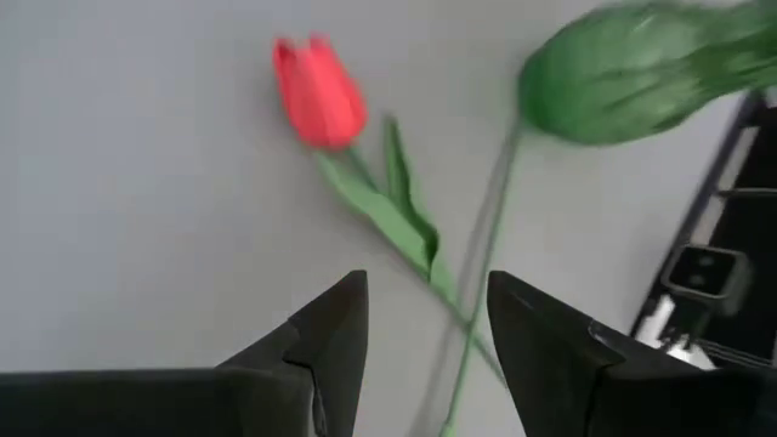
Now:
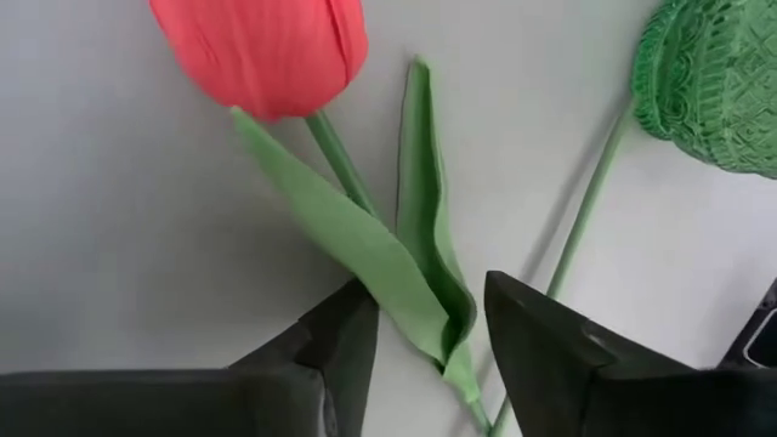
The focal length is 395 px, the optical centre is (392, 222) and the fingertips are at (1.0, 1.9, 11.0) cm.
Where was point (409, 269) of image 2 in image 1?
[400, 219]
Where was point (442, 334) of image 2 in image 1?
[424, 252]
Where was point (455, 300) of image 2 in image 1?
[428, 233]
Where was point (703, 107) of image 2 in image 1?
[565, 106]
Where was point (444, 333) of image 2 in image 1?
[425, 251]
